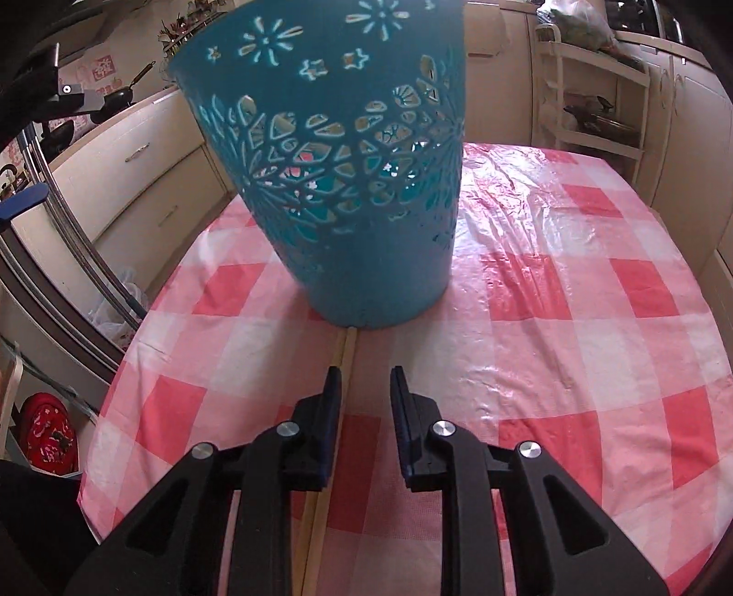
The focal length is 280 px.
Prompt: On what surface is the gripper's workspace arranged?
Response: The workspace is a table covered with a shiny red and white checked cloth.

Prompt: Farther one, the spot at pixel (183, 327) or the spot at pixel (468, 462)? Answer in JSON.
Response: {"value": "spot at pixel (183, 327)"}

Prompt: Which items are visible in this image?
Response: The image shows a teal container with cut-out patterns, two thin sticks, a black gripper, a checked table covering, cabinets, pans and a white shelf rack.

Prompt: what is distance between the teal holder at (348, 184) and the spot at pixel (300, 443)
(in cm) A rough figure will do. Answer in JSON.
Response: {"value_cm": 8}

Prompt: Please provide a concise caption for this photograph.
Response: A robotic gripper faces a perforated container and a pair of thin sticks in a kitchen.

